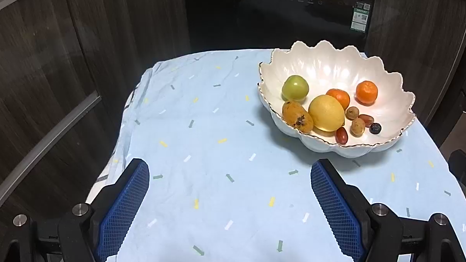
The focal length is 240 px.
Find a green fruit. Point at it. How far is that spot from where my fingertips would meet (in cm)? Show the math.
Where the fingertips would meet: at (229, 159), depth ≈ 13.1 cm
Green fruit: at (295, 88), depth ≈ 39.5 cm
Forward = object depth - fingertip depth = 39.5 - 13.1 = 26.4 cm
Right of the fingertips ≈ 11.3 cm
Down from the fingertips ≈ -5.0 cm
Straight-line distance = √(forward² + right² + down²) = √(26.4² + 11.3² + (-5.0)²) = 29.1 cm
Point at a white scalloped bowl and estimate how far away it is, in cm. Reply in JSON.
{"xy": [323, 66], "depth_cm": 46.7}
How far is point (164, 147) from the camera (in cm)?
35.5
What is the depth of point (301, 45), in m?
0.470
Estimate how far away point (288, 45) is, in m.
0.708
